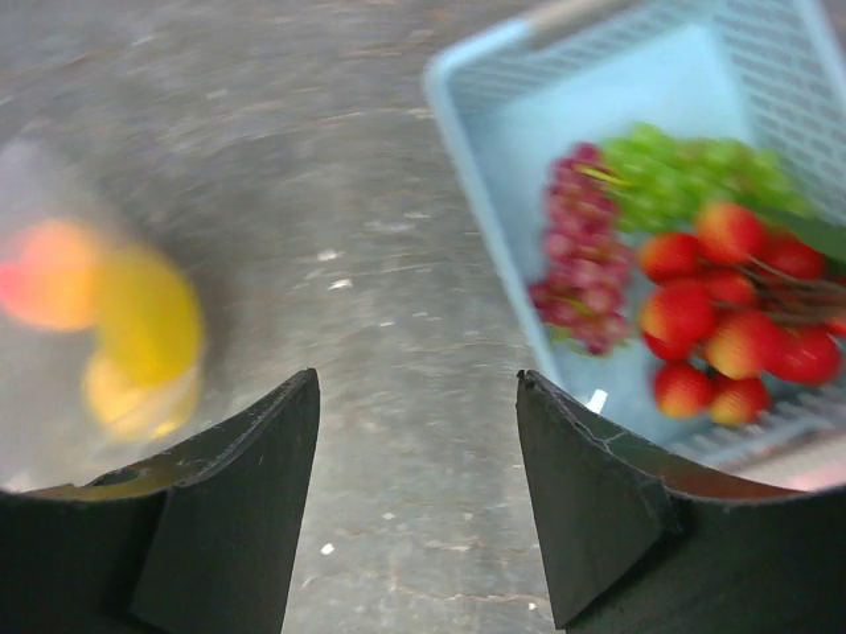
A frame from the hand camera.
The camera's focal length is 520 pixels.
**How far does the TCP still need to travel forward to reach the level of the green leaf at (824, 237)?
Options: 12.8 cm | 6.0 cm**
12.8 cm

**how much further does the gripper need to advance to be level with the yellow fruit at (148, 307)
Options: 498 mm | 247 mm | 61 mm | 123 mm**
123 mm

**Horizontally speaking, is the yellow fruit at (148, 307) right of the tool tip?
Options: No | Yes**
No

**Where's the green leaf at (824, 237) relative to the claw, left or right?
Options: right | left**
right

